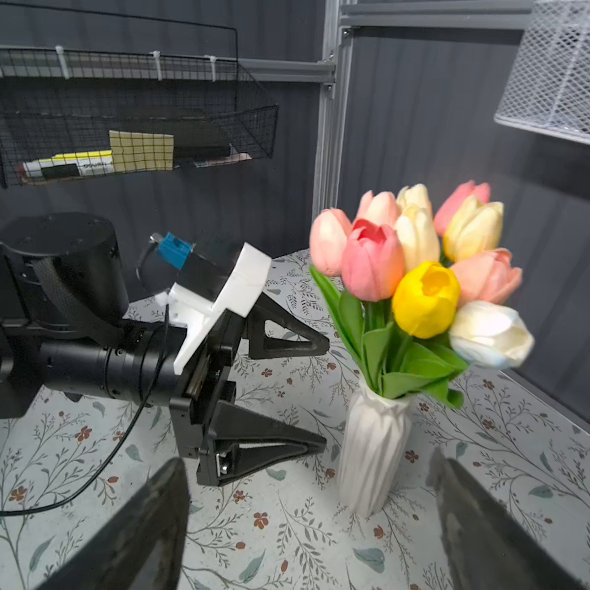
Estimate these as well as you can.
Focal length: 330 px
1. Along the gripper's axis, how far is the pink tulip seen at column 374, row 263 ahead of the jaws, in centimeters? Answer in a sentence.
The remaining forward travel before the fingers are even with the pink tulip seen at column 374, row 263 is 10.3 cm.
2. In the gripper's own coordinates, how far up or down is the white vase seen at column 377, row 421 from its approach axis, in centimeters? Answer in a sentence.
In the tool frame, the vertical correction needed to align with the white vase seen at column 377, row 421 is 13.8 cm down.
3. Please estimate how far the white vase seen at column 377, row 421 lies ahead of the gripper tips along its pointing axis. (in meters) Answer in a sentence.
In the pointing direction, the distance still to close between the jaws and the white vase seen at column 377, row 421 is 0.150 m.
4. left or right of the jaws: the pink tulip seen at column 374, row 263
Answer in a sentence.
In this image, the pink tulip seen at column 374, row 263 sits on the gripper's right.
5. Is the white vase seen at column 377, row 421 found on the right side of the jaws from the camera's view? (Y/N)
Y
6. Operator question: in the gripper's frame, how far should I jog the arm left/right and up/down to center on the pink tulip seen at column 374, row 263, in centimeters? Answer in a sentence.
The alignment correction needed for the pink tulip seen at column 374, row 263 in the gripper's frame is 3.0 cm right and 2.0 cm up.
